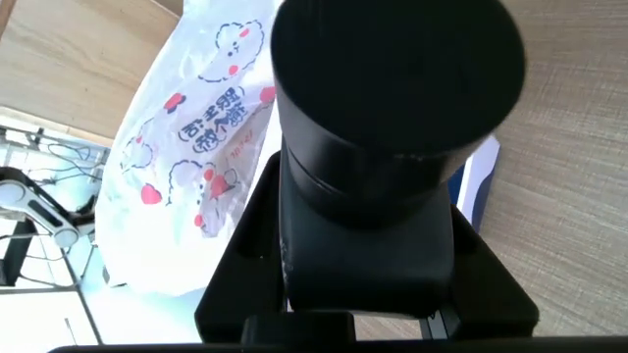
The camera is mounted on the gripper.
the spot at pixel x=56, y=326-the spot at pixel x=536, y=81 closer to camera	The spot at pixel x=536, y=81
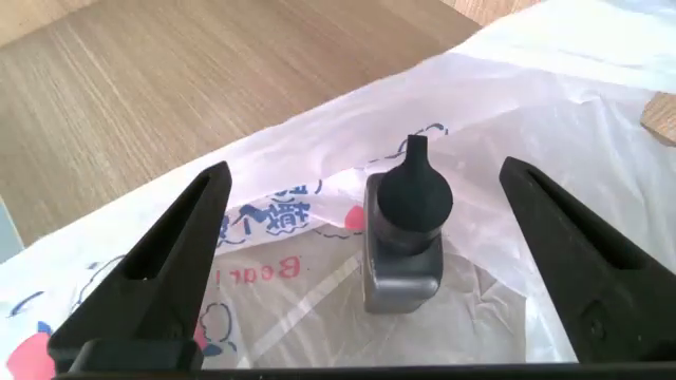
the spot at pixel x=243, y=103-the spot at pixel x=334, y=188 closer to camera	The spot at pixel x=334, y=188
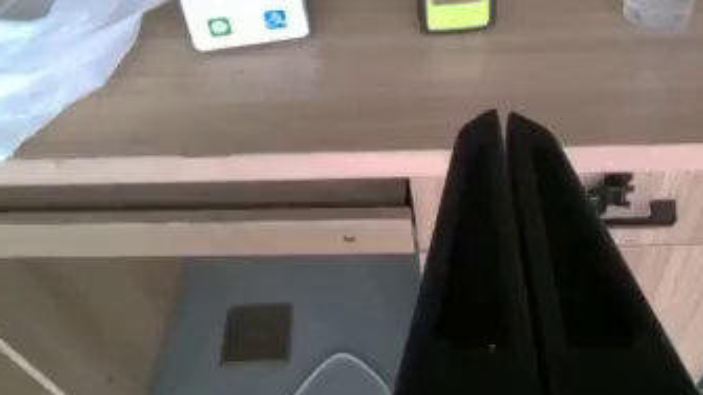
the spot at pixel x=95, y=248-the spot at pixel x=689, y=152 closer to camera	The spot at pixel x=689, y=152
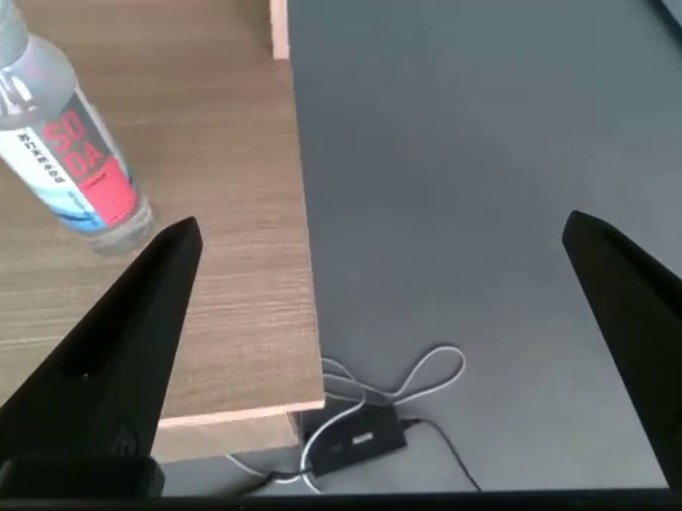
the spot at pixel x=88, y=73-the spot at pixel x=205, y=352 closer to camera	The spot at pixel x=205, y=352
